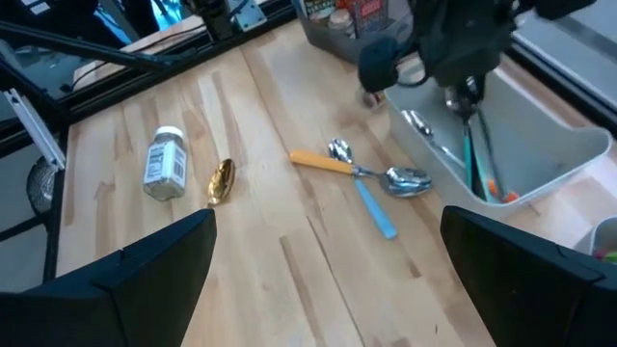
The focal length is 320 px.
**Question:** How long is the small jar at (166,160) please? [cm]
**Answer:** 11.5

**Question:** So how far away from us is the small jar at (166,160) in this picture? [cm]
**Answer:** 45.2

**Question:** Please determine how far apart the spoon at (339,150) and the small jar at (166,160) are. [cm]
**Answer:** 24.9

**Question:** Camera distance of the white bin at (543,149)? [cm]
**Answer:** 35.7

